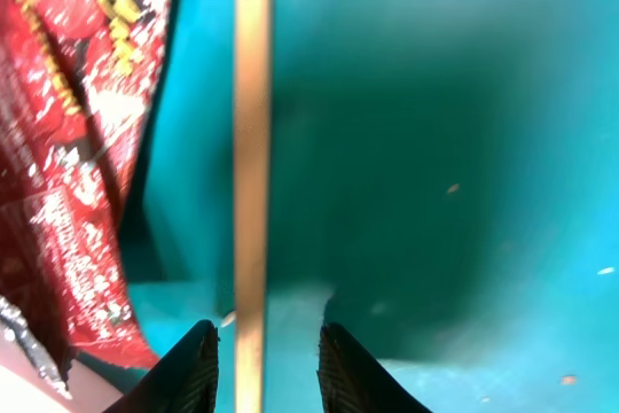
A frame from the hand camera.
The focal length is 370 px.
Input: How far is the fingertip position from the glossy red wrapper at (4,179)?
Output: 7.1 cm
